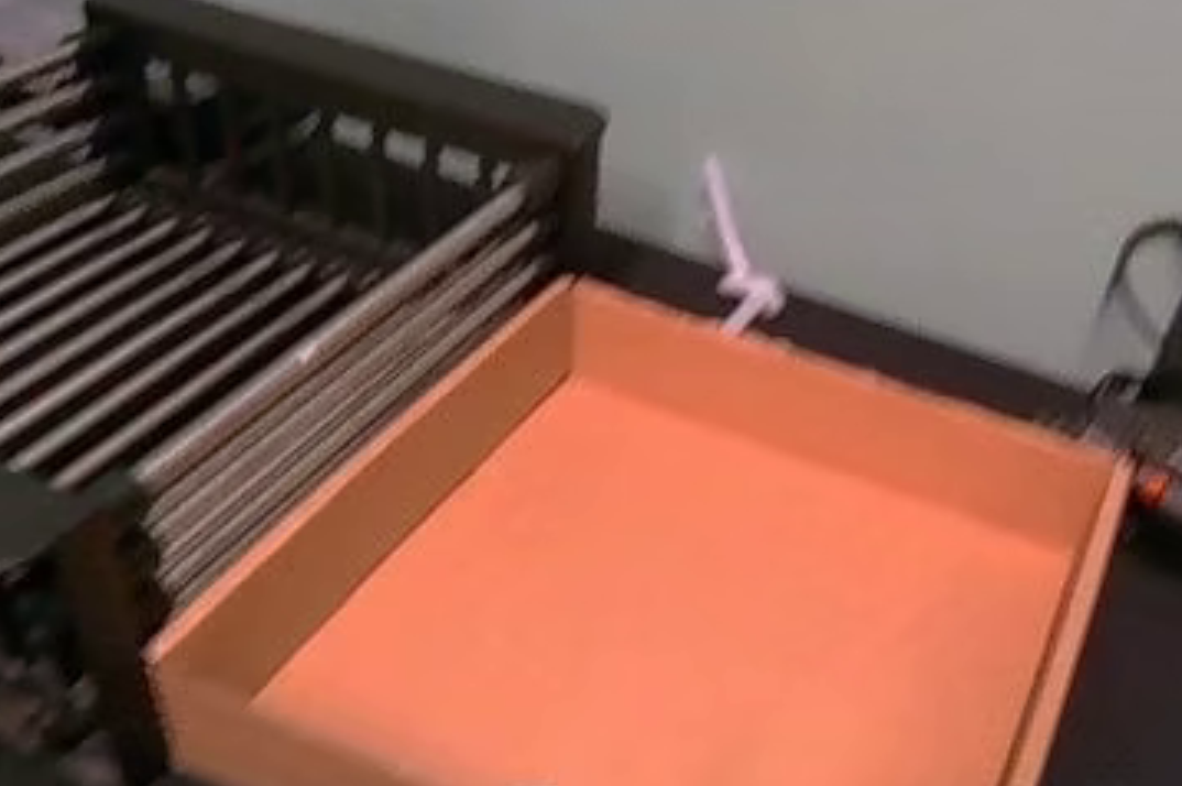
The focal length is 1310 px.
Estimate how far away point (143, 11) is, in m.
0.478
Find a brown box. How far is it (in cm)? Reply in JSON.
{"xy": [751, 596], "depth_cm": 39.2}
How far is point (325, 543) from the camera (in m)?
0.353
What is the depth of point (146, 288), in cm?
47.6
